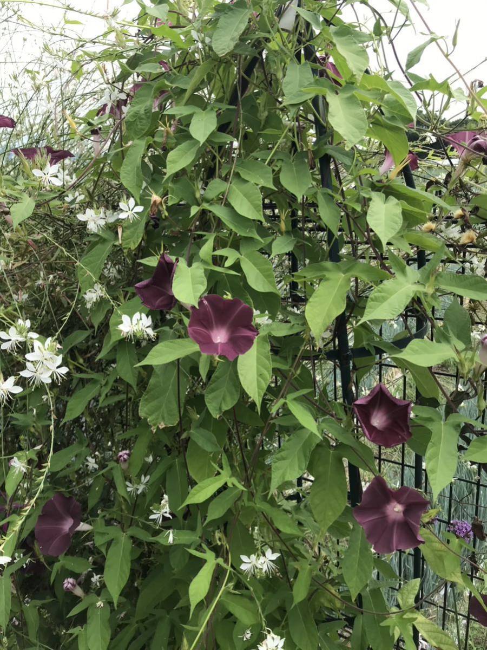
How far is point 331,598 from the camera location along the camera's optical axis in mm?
978

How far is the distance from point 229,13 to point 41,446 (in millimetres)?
788

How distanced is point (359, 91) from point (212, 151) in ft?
0.81

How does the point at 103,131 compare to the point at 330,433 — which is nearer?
the point at 330,433

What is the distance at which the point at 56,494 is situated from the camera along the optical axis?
42.9 inches

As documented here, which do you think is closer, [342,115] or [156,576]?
[342,115]

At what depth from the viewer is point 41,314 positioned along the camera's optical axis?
122 cm

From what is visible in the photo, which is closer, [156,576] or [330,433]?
[330,433]

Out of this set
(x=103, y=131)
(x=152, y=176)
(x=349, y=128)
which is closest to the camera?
(x=349, y=128)

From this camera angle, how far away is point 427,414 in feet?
2.55

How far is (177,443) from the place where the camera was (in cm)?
101

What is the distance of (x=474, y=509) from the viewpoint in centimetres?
209

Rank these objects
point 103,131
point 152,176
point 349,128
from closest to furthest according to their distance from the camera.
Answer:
point 349,128, point 152,176, point 103,131

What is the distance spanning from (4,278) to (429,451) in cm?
89

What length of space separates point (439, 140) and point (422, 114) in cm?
6

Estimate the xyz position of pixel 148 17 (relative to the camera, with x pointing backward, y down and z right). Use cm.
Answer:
(-107, -57, -18)

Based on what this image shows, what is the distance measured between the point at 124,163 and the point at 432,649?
1.40 meters

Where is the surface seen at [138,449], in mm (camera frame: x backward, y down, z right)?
(-958, 206, -174)

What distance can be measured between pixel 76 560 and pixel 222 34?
2.96 ft

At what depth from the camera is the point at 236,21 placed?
0.79 meters

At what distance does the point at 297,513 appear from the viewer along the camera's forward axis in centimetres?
101

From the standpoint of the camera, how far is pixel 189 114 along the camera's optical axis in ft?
3.00

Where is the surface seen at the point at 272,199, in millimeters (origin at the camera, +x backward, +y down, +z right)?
(-1009, -218, 51)
